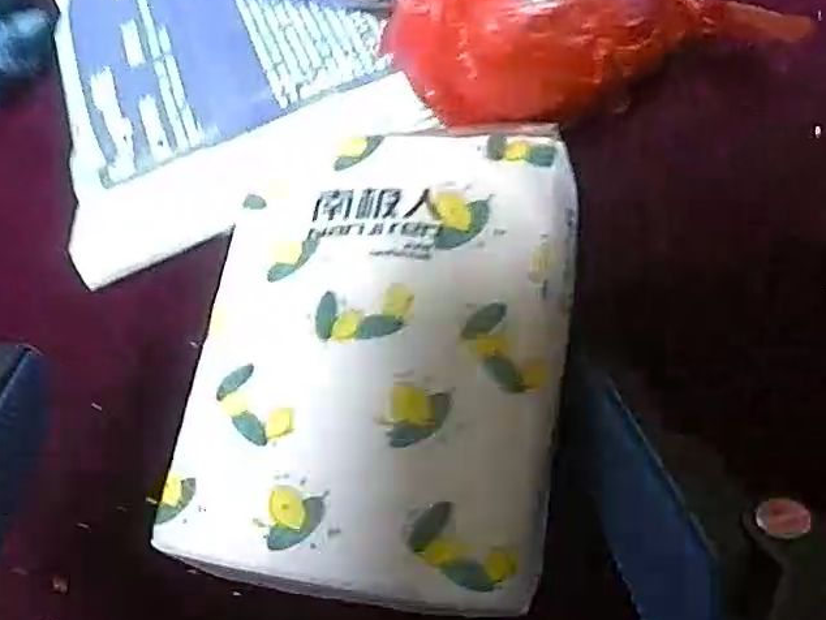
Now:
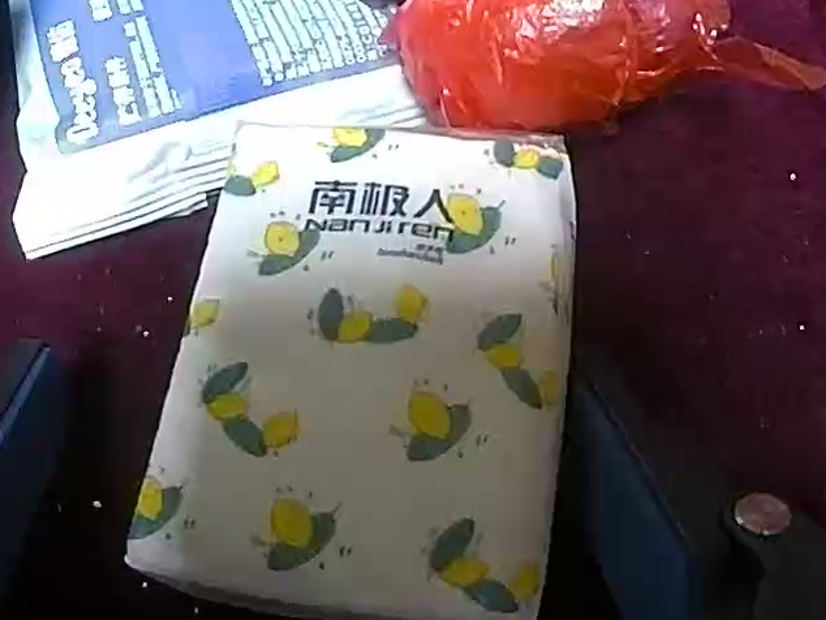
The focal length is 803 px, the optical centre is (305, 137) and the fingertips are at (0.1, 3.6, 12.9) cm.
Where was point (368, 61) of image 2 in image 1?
[374, 72]
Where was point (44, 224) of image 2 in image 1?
[97, 255]
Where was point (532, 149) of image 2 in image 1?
[523, 139]
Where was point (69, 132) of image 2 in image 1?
[111, 169]
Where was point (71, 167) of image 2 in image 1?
[114, 200]
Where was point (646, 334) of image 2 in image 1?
[669, 318]
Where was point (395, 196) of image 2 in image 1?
[388, 199]
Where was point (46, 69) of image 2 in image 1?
[90, 114]
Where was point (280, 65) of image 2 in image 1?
[293, 86]
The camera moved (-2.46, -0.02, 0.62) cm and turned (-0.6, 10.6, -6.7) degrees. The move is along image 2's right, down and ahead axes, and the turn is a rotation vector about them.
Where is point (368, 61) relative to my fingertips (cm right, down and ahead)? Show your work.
In image 1: (374, 72)
Lens distortion: small
With the camera's turn undone = (374, 72) rotated by (0.6, -10.6, 6.7) degrees = (233, 63)
Disparity in x = 233 - 368 = -135 px
Pixels from centre = 233 - 305 = -72 px
Depth = (focal length * move right - pixels from centre * move ahead) / disparity = (803 * (-2.46) - (-72) * 0.62) / (-135) = (-1975.38 - (-44.64)) / (-135) = -1930.74 / (-135) = 14.3 cm
Right of the camera = (x - centre x) * depth / focal length = (368 - 305) * 14.3 / 803 = 1.1 cm
Down from the camera = (y - centre y) * depth / focal length = (61 - 137) * 14.3 / 803 = -1.4 cm
From the fingertips = (right, down, depth) - fingertips = (1.1, -1.4, 14.3) - (0.1, 3.6, 12.9) = (1.0, -5.0, 1.4) cm
Between the fingers? no
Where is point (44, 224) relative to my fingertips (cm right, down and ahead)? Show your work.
In image 1: (97, 255)
Lens distortion: small
With the camera's turn undone = (97, 255) rotated by (0.6, -10.6, 6.7) degrees = (-84, 219)
Disparity in x = -84 - 44 = -128 px
Pixels from centre = -84 - 305 = -389 px
Depth = (focal length * move right - pixels from centre * move ahead) / disparity = (803 * (-2.46) - (-389) * 0.62) / (-128) = (-1975.38 - (-241.18)) / (-128) = -1734.2 / (-128) = 13.5 cm
Right of the camera ~ -4.6 cm
Down from the camera ~ 1.5 cm
From the fingertips = (right, down, depth) - fingertips = (-4.6, 1.5, 13.5) - (0.1, 3.6, 12.9) = (-4.7, -2.1, 0.6) cm
Between the fingers? no
